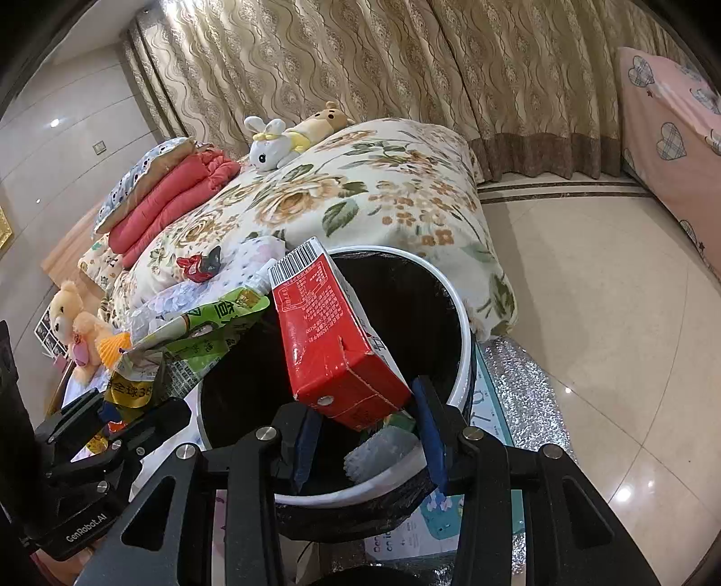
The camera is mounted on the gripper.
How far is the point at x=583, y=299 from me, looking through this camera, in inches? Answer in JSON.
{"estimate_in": 25.5}
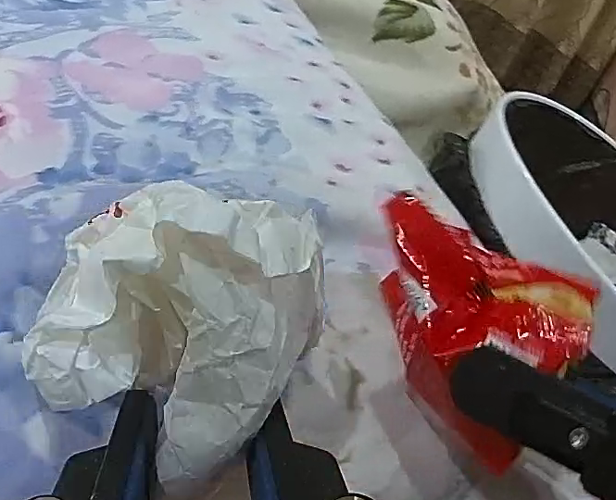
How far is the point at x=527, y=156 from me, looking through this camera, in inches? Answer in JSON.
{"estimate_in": 14.2}
